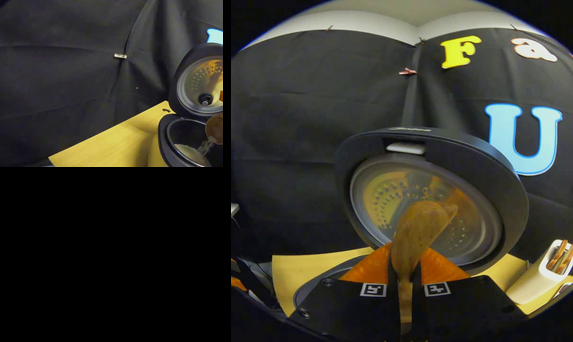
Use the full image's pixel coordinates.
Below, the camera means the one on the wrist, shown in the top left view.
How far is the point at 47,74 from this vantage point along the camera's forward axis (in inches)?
25.73

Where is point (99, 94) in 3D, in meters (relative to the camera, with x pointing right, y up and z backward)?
(-0.084, -0.086, -0.980)

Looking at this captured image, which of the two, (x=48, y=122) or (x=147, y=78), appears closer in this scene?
(x=48, y=122)

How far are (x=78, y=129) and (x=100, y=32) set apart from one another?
2.408ft

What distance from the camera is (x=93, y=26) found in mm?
734

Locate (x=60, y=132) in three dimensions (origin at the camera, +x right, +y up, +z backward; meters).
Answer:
(-0.355, -0.326, -0.807)

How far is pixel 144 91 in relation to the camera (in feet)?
3.194

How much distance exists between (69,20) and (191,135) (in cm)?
77.8

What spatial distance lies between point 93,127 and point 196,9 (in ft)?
4.194

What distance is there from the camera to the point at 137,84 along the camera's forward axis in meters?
0.999

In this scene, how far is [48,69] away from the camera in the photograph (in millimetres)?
647

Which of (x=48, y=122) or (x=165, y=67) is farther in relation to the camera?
(x=165, y=67)

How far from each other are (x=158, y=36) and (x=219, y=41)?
0.425 meters

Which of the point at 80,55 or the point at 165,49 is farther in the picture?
the point at 165,49

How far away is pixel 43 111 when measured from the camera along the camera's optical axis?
2.256 feet

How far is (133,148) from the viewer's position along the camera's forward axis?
1.265 feet

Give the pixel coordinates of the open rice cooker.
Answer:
(188, 157)

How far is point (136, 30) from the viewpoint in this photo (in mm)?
955
